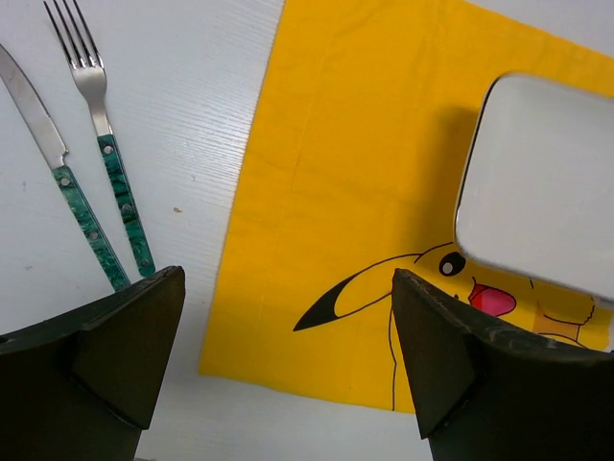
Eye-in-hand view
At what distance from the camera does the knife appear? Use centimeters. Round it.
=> 28cm
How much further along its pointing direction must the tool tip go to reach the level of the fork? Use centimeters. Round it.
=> 21cm
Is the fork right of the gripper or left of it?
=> Left
